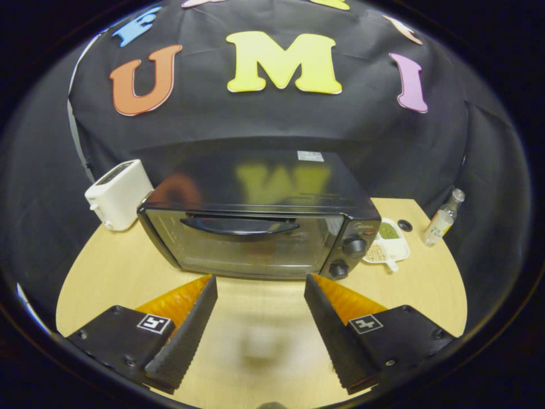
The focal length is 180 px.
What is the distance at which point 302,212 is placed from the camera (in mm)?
209

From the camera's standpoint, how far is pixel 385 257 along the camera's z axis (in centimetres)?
34.6

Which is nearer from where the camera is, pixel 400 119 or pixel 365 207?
pixel 365 207

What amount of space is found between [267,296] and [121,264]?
378 millimetres

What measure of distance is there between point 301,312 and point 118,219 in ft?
1.790

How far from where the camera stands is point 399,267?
33.3 cm

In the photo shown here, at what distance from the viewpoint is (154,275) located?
316 mm

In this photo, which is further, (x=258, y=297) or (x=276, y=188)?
(x=258, y=297)

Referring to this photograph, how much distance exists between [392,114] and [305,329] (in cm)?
75.8

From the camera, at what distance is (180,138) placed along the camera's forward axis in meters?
0.529

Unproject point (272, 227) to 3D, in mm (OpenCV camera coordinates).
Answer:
(0, 31, 216)

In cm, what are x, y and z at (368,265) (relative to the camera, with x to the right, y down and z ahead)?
(22.0, 15.7, 35.1)

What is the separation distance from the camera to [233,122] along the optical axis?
1.700ft

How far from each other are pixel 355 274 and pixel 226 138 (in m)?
0.567

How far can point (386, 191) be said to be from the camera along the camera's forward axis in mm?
671

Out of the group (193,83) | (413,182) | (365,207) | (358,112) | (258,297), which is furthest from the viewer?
(413,182)

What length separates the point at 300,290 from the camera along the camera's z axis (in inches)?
12.42

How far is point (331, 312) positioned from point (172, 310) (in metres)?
0.096

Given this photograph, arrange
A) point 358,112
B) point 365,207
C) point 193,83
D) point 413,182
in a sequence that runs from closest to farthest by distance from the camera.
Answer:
point 365,207 → point 193,83 → point 358,112 → point 413,182

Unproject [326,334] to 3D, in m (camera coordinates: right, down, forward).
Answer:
(0.035, 0.092, 0.081)

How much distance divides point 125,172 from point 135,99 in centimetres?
33.3

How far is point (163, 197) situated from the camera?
9.30 inches

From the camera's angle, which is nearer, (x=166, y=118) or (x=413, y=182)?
(x=166, y=118)
